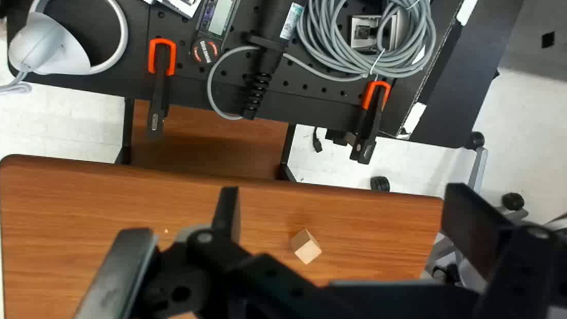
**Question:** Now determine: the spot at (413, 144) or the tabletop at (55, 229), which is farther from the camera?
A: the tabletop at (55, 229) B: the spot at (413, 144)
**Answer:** B

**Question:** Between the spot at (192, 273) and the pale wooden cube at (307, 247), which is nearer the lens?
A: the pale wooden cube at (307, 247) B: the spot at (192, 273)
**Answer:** B

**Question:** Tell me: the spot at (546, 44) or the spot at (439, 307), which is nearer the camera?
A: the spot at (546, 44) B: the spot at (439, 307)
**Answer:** B

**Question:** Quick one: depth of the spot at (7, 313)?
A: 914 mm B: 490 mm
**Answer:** B

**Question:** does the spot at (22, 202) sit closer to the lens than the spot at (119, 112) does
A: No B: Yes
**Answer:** B

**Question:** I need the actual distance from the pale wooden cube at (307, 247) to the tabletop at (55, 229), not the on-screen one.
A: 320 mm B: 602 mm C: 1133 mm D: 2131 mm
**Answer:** A

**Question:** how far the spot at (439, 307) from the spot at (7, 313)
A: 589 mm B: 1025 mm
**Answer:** A

